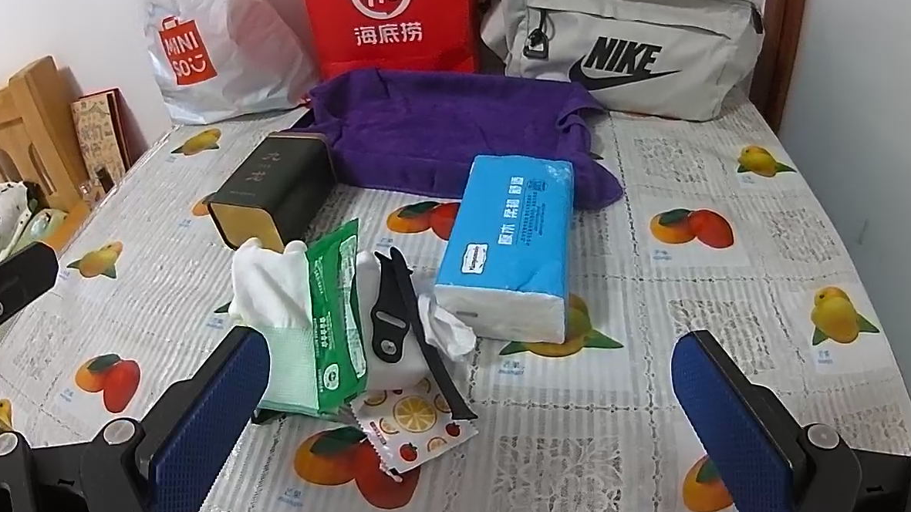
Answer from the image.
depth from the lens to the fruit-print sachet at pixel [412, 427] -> 27.7 cm
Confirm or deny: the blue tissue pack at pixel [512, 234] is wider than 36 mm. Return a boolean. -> true
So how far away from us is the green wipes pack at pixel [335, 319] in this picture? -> 28.9 cm
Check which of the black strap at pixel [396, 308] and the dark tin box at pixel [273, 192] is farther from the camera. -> the dark tin box
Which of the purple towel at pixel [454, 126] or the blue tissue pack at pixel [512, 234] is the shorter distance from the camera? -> the blue tissue pack
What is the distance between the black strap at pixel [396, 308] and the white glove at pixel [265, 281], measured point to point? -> 10.0 cm
